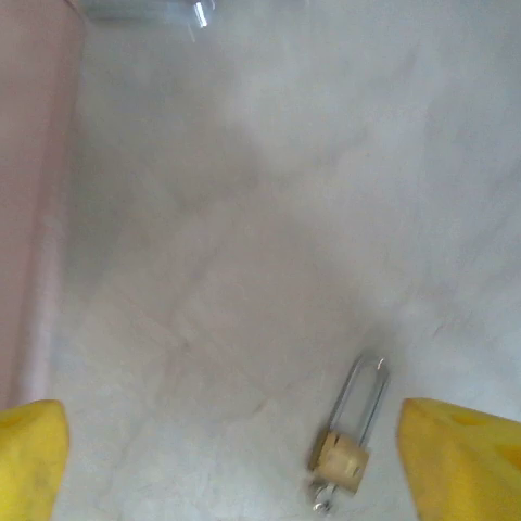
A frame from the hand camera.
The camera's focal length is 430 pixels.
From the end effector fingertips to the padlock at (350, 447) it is 7.1 in.
